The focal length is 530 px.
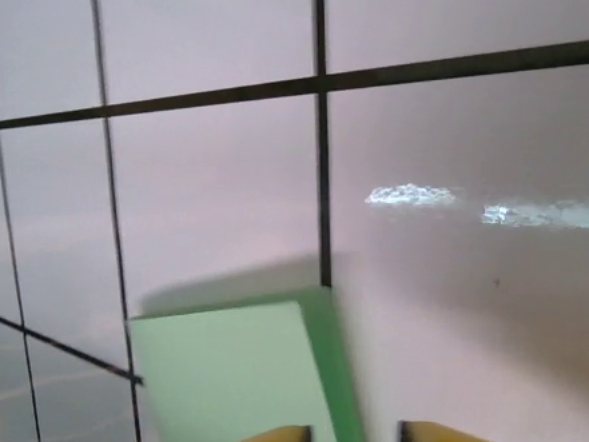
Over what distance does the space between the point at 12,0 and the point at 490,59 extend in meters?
0.212

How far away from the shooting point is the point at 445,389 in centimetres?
11.3

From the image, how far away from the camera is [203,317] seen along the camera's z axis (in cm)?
16.8

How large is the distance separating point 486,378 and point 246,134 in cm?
8.8

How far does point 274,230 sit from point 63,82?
0.399 feet

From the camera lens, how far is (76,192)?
0.715ft

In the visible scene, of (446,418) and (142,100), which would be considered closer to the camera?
(446,418)

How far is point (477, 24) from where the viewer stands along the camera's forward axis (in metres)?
0.100

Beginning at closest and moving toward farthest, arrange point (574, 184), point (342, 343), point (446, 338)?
point (574, 184) → point (446, 338) → point (342, 343)

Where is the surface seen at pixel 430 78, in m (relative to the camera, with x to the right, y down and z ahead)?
(0.028, -0.029, 0.108)

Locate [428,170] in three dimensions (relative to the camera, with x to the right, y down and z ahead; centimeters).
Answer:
(2.8, -1.1, 11.1)

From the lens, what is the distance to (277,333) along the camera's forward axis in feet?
0.476

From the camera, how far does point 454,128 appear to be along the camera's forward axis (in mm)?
106

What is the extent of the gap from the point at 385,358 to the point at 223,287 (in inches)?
2.32

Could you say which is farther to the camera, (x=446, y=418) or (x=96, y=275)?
(x=96, y=275)

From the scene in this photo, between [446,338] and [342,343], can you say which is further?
[342,343]

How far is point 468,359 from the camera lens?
4.27 inches

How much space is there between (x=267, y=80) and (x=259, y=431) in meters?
0.101

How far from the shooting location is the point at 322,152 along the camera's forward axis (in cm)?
13.0

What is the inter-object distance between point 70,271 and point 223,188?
0.110 meters

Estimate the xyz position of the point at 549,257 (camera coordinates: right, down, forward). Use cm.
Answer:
(4.8, 0.7, 9.5)

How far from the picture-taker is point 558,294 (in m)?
0.094

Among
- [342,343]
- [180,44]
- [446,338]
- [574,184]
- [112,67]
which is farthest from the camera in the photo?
[112,67]
